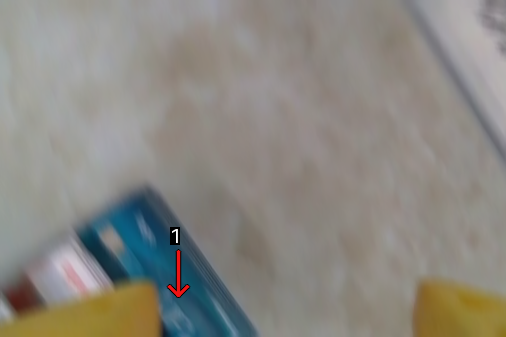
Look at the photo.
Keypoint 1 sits 11.7cm from the gripper's fingertips.
